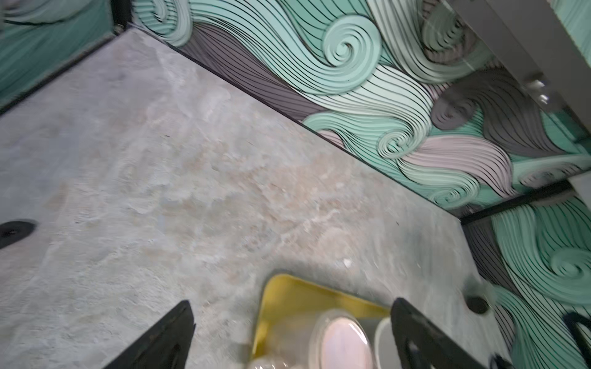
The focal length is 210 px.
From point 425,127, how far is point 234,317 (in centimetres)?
62.9

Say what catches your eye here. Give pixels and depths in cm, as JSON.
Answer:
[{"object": "pink ceramic mug", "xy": [343, 341], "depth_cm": 22.1}]

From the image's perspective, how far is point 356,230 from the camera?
0.485 metres

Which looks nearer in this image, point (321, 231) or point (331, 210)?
point (321, 231)

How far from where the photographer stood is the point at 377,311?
0.403 metres

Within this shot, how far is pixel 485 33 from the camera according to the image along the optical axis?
11.72 inches

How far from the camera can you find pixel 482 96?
0.497 meters

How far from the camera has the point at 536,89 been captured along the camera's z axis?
0.333 metres

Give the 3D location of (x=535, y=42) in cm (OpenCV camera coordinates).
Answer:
(34.0, -19.2, 29.0)

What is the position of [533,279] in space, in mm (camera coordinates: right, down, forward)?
(734, 254, 626)

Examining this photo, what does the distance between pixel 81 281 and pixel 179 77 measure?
372mm

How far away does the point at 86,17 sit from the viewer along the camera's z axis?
38.0 cm

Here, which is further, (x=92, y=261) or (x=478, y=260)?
(x=478, y=260)

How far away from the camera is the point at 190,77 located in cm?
44.5

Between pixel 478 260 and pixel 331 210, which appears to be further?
pixel 478 260

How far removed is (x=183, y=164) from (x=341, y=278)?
34.7 centimetres

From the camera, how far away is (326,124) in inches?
23.71

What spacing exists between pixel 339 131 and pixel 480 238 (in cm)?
67.5
